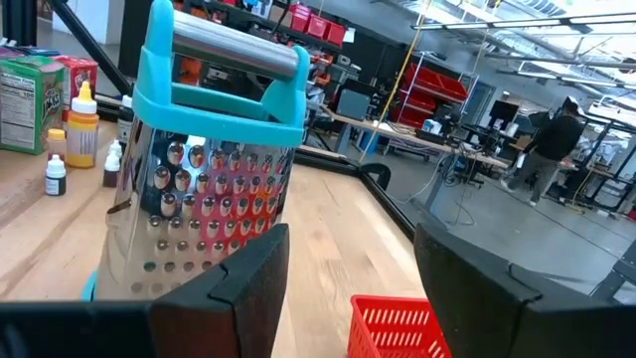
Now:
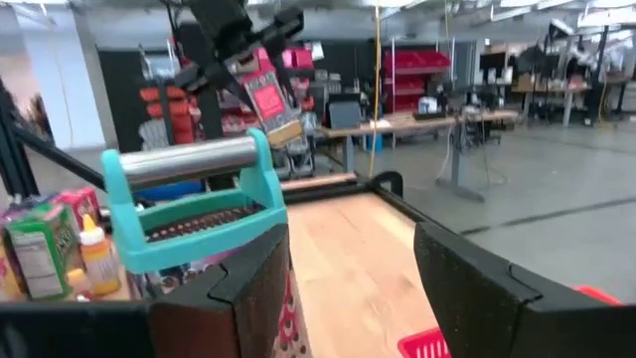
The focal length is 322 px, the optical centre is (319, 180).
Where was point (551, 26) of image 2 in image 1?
[566, 100]
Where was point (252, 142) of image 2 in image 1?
[296, 58]
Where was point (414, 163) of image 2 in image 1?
[398, 175]
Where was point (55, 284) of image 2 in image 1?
[29, 139]
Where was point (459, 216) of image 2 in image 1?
hidden
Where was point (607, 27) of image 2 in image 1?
[613, 121]
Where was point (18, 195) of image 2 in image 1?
[14, 41]
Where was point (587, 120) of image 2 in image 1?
[562, 198]
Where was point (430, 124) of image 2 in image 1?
[428, 144]
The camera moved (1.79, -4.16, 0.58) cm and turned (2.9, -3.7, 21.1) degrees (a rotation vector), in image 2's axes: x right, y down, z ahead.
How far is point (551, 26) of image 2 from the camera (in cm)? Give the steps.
Same point in image 1: (566, 100)
Lens distortion: small
Without the rotation = (566, 100) rotated by (-2.9, 3.7, -21.1) degrees = (550, 24)
Disparity in y = 24 − 26 = -2 px, too small to triangulate
Depth by eye ≈ 511.0 cm
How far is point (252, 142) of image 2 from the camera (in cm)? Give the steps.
Same point in image 1: (296, 58)
Lens distortion: small
Without the rotation = (296, 58) rotated by (-2.9, 3.7, -21.1) degrees = (278, 89)
Disparity in y = 89 − 142 = -53 px
Pixels from centre = 89 − 180 = -91 px
Depth = (focal length × move down − pixels from centre × move ahead) / disparity = (322 × (-4.16) − (-91) × 0.58) / (-53) = (-1339.52 − (-52.78)) / (-53) = -1286.74 / (-53) = 24.3 cm
